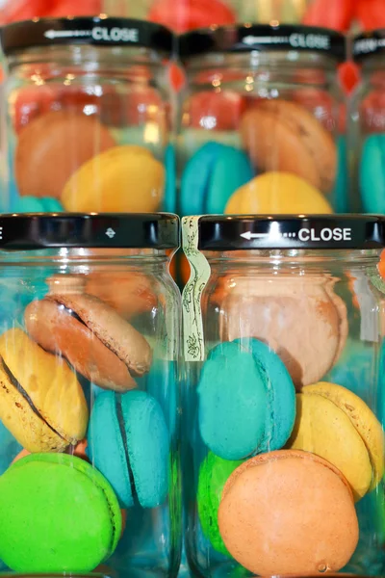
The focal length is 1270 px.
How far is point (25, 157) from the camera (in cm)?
51.6
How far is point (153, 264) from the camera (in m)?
0.436
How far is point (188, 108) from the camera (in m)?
0.541
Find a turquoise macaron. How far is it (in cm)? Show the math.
Pixel: (244, 400)
Endpoints: (244, 339), (245, 458)
Size in the image = √((245 − 244)² + (458 − 339)²) = 119 px
Actual size ≈ 3.9 cm
Distance from the camera = focal length × actual size / size in the image = 1270 × 3.9 / 119 = 41.6 cm
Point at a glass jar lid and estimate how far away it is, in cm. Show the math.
Pixel: (264, 39)
Endpoints: (181, 39), (345, 39)
Size in the image = 345 − 181 = 164 px
Actual size ≈ 6.6 cm
Distance from the camera = focal length × actual size / size in the image = 1270 × 6.6 / 164 = 51.1 cm
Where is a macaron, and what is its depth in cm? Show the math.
Pixel: (289, 515)
Endpoints: (222, 498), (358, 534)
Size in the image = √((358 − 222)² + (534 − 498)²) = 141 px
Actual size ≈ 4.5 cm
Distance from the camera = focal length × actual size / size in the image = 1270 × 4.5 / 141 = 40.5 cm
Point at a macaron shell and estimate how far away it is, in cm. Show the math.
Pixel: (282, 318)
Endpoints: (218, 289), (343, 346)
Size in the image = √((343 − 218)² + (346 − 289)²) = 137 px
Actual size ≈ 4.6 cm
Distance from the camera = focal length × actual size / size in the image = 1270 × 4.6 / 137 = 42.6 cm
